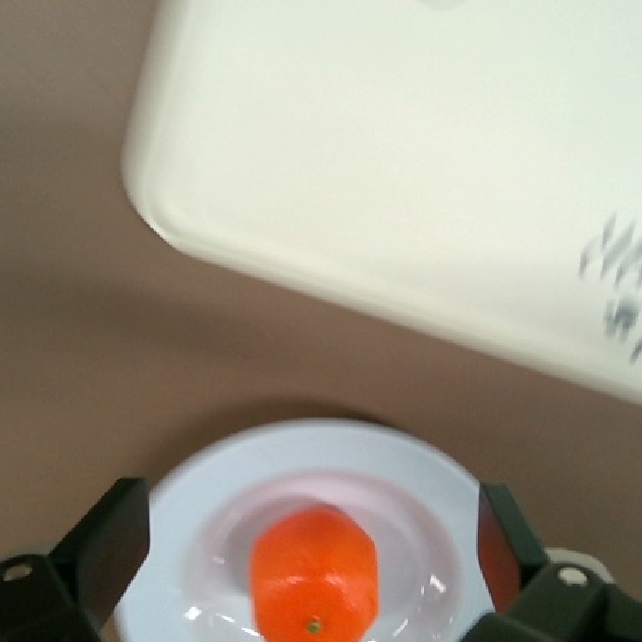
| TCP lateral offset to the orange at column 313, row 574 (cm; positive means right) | -0.7 |
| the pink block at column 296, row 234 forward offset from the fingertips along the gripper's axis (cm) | not found |
